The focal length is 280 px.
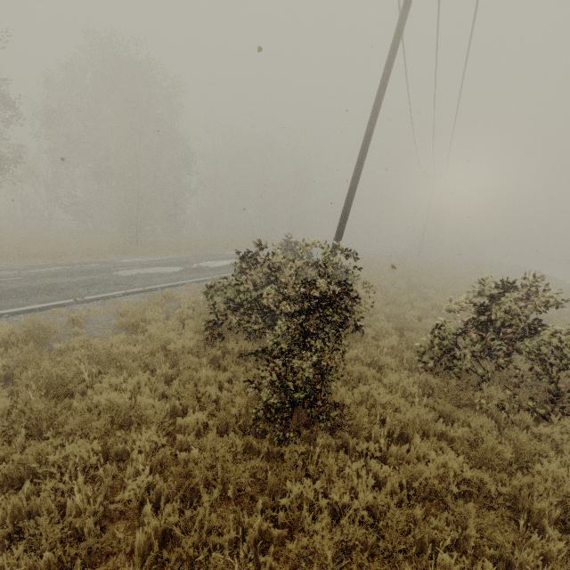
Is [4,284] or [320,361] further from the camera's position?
[4,284]

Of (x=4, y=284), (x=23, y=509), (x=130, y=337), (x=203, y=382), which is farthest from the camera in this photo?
(x=4, y=284)

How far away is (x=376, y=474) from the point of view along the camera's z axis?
165 inches

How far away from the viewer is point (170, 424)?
5.04 m

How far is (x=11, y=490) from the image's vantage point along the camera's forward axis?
366 centimetres

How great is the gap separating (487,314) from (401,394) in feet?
8.48

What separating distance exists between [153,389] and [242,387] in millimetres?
1630

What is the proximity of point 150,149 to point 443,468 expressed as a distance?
1274 inches

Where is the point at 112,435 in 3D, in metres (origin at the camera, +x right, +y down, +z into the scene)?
(-2.48, 2.18, 4.11)

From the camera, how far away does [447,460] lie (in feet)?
13.7

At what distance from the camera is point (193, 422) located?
4766 mm

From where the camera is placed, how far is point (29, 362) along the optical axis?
19.2 ft

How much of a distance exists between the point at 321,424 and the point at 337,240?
617 cm

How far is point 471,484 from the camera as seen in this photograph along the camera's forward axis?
3.94 meters

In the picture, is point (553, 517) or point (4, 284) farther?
point (4, 284)

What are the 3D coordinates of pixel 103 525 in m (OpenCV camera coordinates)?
(-2.14, 2.84, 3.36)

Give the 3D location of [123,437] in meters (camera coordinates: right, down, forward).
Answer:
(-2.45, 2.32, 4.33)

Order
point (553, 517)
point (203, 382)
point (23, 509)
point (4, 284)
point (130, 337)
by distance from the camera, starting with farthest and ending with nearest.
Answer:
1. point (4, 284)
2. point (130, 337)
3. point (203, 382)
4. point (553, 517)
5. point (23, 509)

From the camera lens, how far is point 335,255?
970cm

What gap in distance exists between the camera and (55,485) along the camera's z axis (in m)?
3.46

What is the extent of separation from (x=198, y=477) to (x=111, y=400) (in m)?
3.99

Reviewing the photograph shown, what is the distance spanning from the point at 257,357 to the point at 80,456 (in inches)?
108

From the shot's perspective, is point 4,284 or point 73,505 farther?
point 4,284
